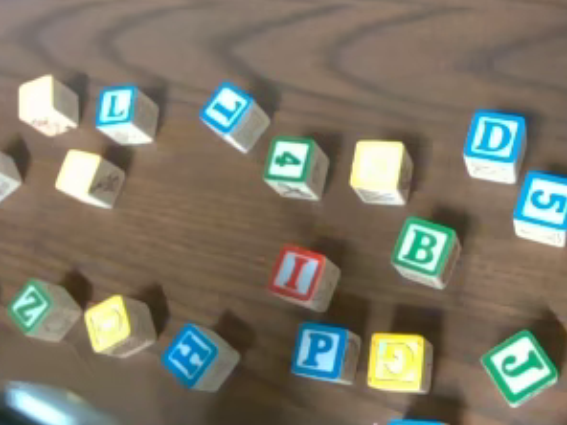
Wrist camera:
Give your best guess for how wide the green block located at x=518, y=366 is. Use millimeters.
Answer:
About 30 mm
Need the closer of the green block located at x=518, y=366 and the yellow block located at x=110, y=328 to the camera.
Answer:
The green block
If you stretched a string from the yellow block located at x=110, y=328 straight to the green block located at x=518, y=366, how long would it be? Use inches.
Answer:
About 10.2 in
